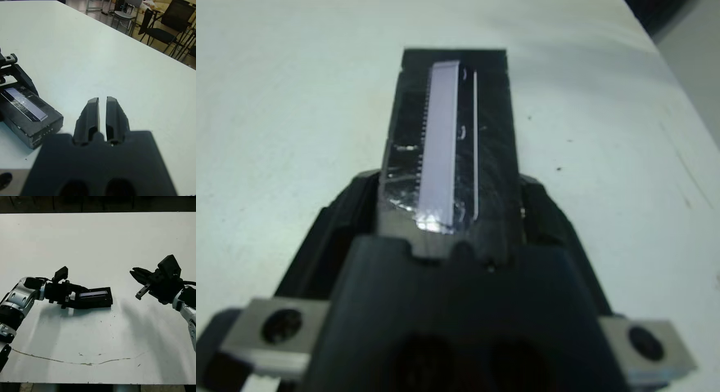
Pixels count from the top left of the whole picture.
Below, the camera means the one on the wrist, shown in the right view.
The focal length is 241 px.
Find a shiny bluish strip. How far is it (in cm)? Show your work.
Pixel: (441, 121)
Edges: (423, 145), (455, 147)
Span in the image = sqrt((455 - 423)**2 + (147 - 145)**2) = 32 px
Actual span ~ 1.4 cm
Depth = focal length * actual span / span in the image = 241 * 1.4 / 32 = 10.5 cm
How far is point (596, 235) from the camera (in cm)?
14.3
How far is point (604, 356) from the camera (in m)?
0.041
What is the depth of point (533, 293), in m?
0.049
